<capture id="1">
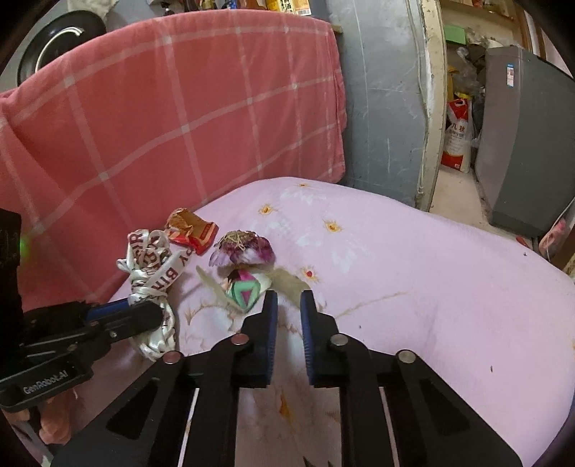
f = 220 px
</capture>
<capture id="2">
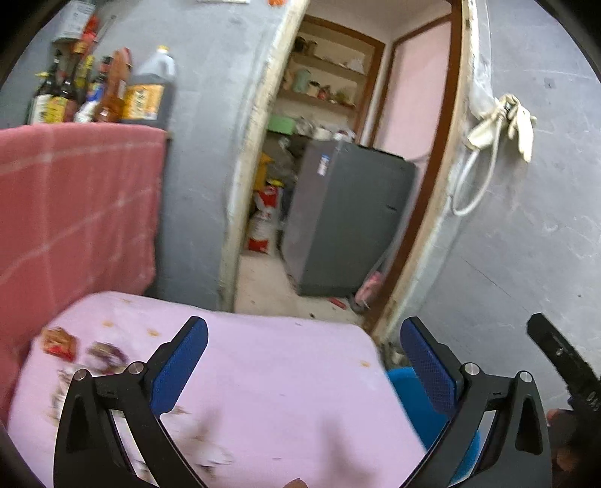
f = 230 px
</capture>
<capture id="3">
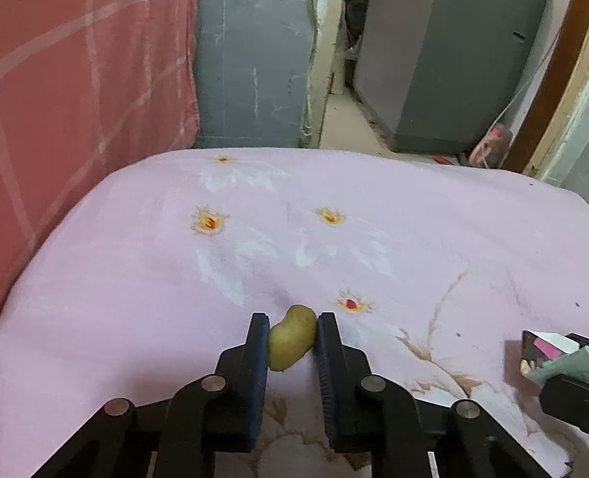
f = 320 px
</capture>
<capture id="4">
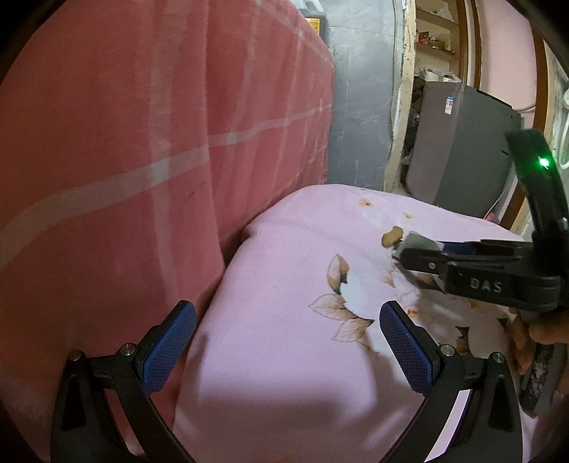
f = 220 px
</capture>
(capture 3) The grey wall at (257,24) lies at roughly 45 centimetres from the camera.
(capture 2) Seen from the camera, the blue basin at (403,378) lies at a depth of 37 centimetres.
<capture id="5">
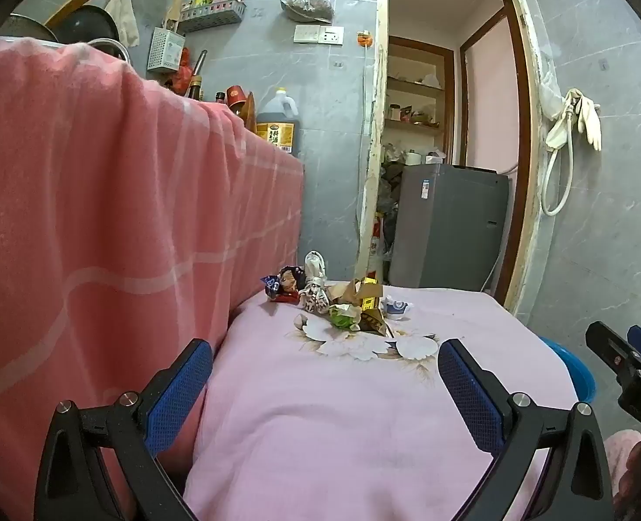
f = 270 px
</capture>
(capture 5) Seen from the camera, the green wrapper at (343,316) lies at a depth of 31 centimetres.
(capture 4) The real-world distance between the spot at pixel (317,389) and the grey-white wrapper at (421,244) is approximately 14 centimetres.
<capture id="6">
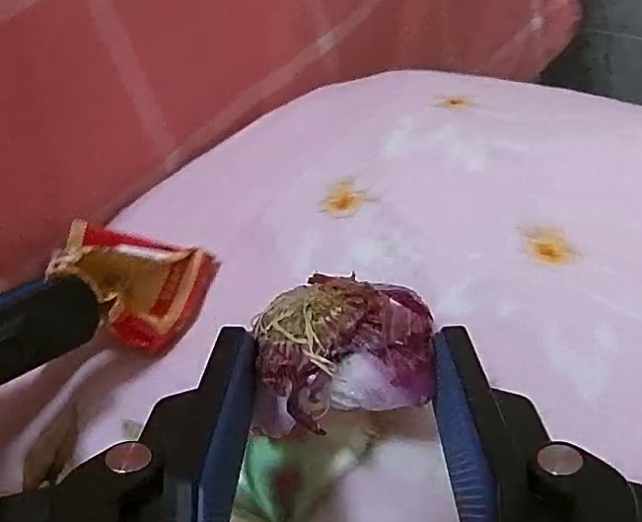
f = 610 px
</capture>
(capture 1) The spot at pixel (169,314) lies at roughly 14 centimetres from the camera.
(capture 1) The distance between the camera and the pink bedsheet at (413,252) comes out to 15 centimetres.
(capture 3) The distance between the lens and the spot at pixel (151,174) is 17 centimetres.
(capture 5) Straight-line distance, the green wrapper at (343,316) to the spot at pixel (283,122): 65 centimetres.
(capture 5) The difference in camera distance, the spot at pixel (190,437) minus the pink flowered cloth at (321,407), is -5 centimetres.
